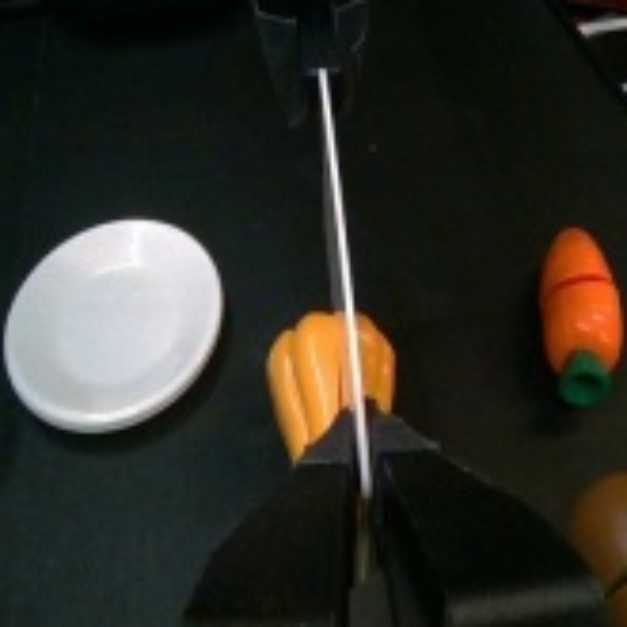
### Which is nearer in depth, the surface at 172,321 or the surface at 530,218?
The surface at 172,321

### Camera-to-carrot at 583,305 range in centimeters? No need to be exact.
28 centimeters

### Based on this photo, what's the distance between the carrot at 583,305 and the white plate at 119,317 in centimeters? No need to be exact.
23 centimeters

### What's the length of the vector from the surface at 446,203 to the surface at 58,416 in centimeters? No need to be exact.
24 centimeters

### Depth reading at the white plate at 119,317 in centimeters? No need to be exact.
32 centimeters

### Looking from the camera, how much further away is the surface at 446,203 than the surface at 210,389 in centimeters? No need to be exact.
7 centimeters

